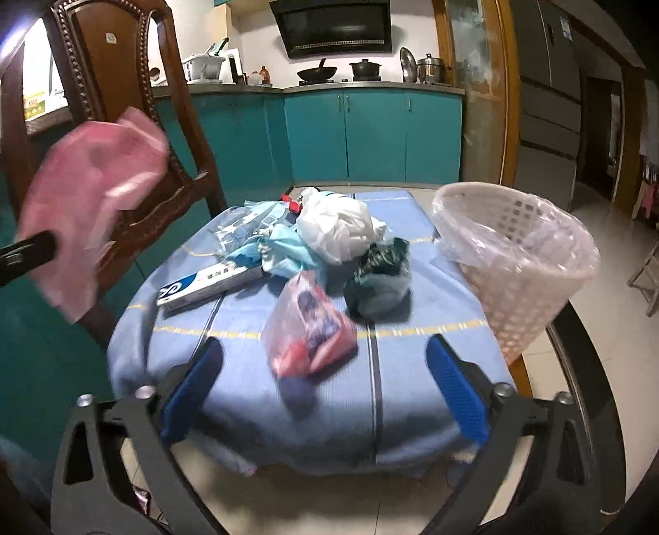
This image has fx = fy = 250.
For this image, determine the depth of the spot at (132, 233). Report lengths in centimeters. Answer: Approx. 25.1 cm.
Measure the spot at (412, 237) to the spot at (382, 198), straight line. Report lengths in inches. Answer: Approx. 6.1 in.
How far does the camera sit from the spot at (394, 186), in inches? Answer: Approx. 69.6 in.
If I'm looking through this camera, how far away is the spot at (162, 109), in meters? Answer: Approx. 0.535 m.
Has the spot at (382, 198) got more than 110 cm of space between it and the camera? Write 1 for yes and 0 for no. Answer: 0
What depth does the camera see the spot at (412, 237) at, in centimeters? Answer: Approx. 33.7 cm.
